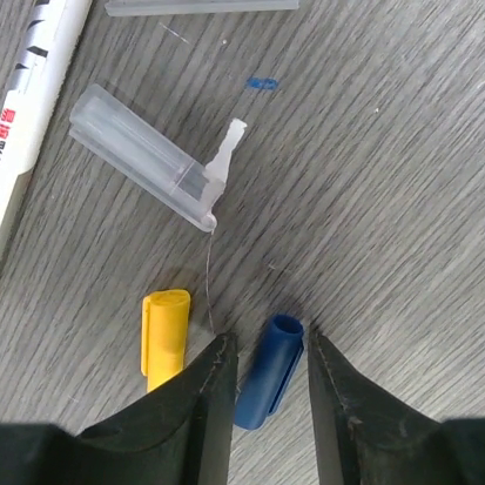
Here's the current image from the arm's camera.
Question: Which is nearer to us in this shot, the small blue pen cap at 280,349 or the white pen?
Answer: the white pen

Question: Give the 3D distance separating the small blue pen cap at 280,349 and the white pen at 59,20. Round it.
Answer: around 0.10 m

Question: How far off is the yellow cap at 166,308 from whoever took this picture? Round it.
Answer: around 0.13 m

